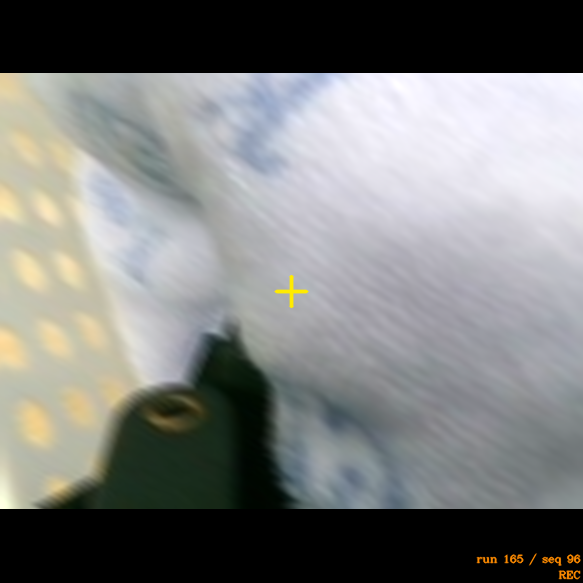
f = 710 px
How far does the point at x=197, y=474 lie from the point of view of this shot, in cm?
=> 6.9 centimeters
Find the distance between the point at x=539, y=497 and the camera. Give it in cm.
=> 6.4 centimeters
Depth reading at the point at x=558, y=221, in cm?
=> 5.8 centimeters
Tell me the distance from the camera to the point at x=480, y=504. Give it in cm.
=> 6.5 centimeters
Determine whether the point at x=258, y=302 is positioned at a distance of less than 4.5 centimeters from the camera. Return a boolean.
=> false
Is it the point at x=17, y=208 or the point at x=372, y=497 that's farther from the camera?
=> the point at x=17, y=208
